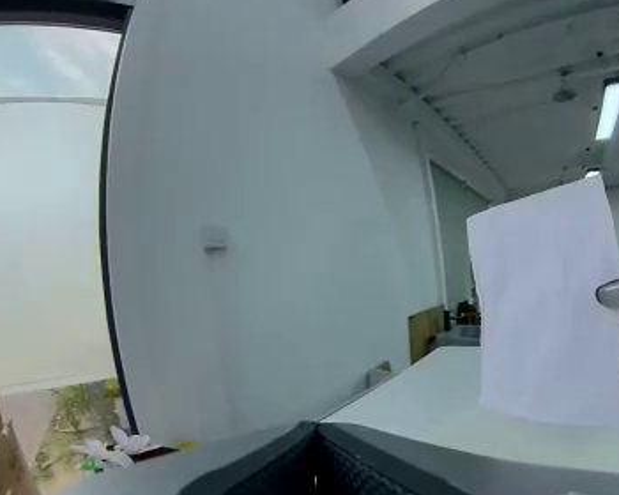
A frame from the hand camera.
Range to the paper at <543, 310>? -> 26cm
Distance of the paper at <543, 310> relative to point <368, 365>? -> 131cm
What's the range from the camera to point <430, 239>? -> 220cm
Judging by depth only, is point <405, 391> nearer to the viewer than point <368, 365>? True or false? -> true
